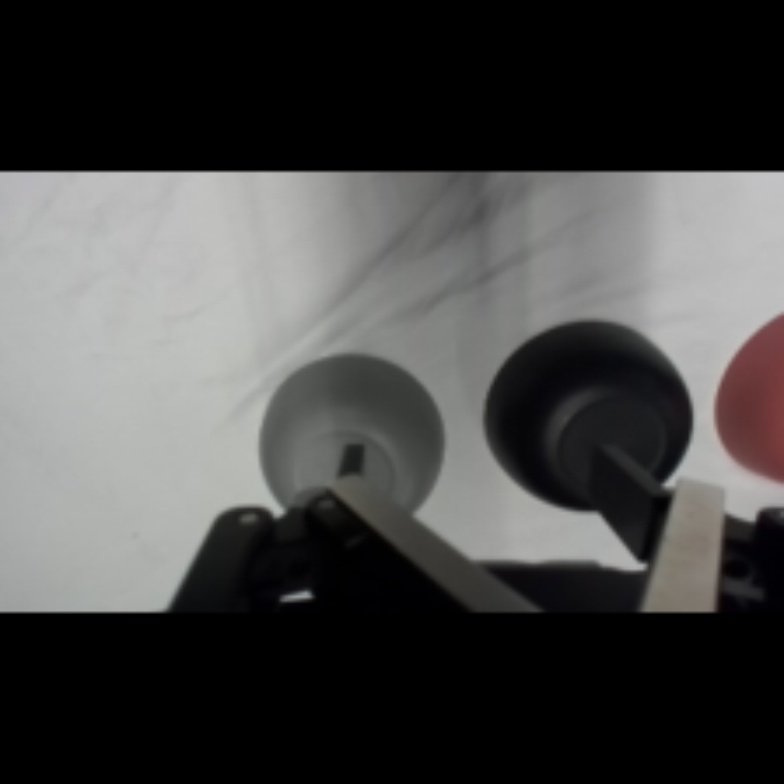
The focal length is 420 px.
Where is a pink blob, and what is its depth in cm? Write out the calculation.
Pixel: (754, 390)
Edges: (749, 337), (749, 467)
Size in pixels = 467 - 337 = 130 px
Actual size ≈ 12.1 cm
Depth = focal length × actual size / size in pixels = 420 × 12.1 / 130 = 39.1 cm
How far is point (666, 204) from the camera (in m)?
0.34
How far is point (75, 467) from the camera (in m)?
0.42
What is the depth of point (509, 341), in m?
0.37
